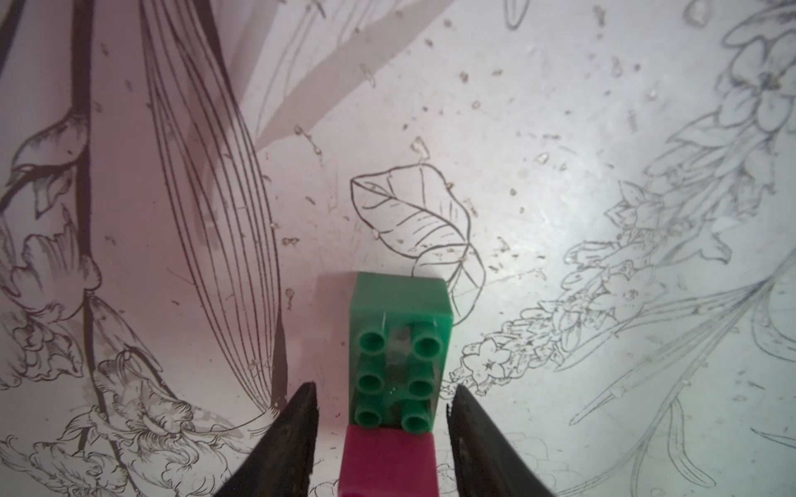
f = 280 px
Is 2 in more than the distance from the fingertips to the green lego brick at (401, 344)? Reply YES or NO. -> YES
